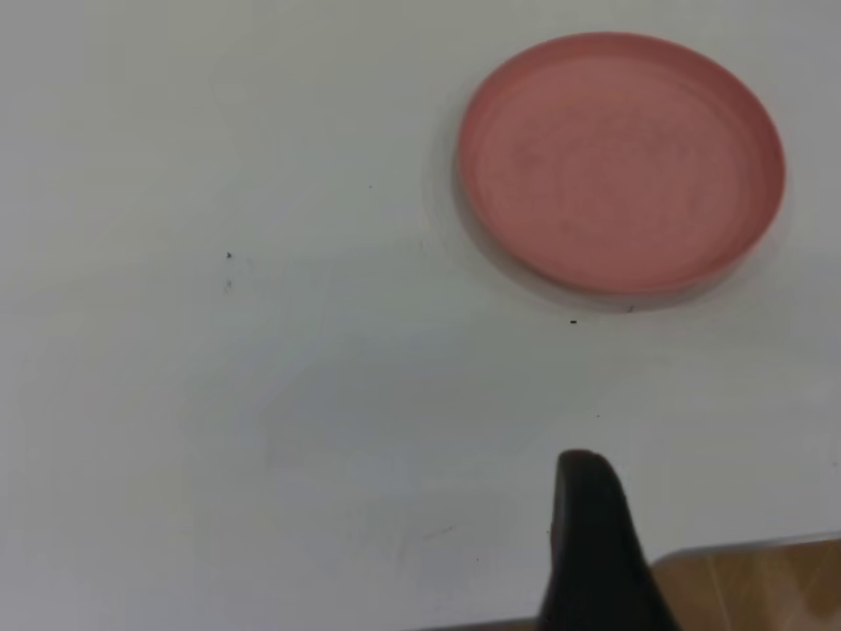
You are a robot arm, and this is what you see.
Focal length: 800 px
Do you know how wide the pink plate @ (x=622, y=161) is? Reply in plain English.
I'd put it at 20.3 centimetres.

